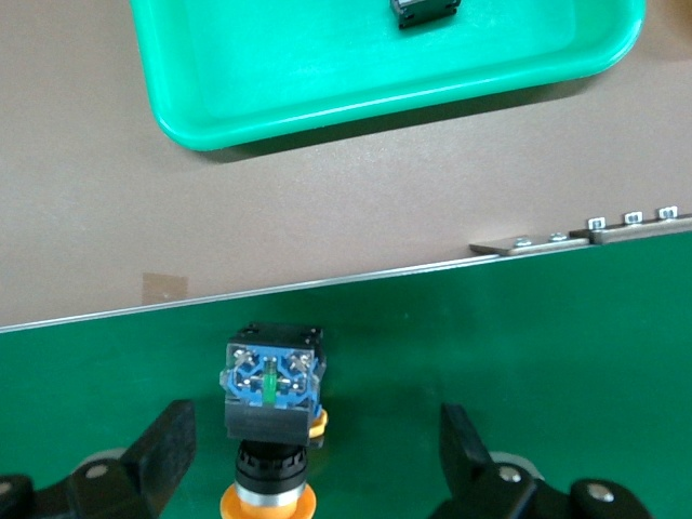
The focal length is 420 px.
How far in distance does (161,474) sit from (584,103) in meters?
0.259

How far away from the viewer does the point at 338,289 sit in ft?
0.581

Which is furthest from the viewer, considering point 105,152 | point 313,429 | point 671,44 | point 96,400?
point 105,152

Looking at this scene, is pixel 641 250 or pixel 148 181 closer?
pixel 641 250

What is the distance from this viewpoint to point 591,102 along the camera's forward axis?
226 mm

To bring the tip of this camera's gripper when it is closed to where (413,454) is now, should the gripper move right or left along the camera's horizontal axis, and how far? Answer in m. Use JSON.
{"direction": "right", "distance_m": 0.039}

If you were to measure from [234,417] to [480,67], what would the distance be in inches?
8.32

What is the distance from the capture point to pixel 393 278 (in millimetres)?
175

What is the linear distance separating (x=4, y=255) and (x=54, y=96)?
0.107 meters

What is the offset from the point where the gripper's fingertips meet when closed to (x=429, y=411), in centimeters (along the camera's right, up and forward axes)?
(4.5, -0.5, 1.5)

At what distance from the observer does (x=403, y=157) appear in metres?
0.238

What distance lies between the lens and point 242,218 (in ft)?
0.821

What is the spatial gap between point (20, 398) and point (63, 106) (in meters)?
0.172

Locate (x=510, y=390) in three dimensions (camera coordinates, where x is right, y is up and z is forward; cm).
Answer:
(6.8, -5.4, 17.5)

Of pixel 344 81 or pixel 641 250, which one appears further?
pixel 344 81

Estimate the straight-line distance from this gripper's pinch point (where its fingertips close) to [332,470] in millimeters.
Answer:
39

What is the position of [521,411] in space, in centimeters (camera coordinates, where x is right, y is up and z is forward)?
(7.3, -6.3, 17.5)

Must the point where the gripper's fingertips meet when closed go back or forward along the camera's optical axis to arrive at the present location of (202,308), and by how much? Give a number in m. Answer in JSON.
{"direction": "forward", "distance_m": 0.020}

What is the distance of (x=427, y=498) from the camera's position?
0.596 feet

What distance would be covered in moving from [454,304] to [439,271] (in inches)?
0.59

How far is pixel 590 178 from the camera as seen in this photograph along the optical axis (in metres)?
0.230

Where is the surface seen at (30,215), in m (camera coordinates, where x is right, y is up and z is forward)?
(-0.202, 0.029, 0.263)

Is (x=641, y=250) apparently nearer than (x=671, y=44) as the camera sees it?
Yes

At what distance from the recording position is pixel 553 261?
0.168 metres

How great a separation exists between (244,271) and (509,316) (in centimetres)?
15.3

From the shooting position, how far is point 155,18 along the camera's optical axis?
22.5 centimetres

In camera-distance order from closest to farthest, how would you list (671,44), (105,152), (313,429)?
(313,429), (671,44), (105,152)
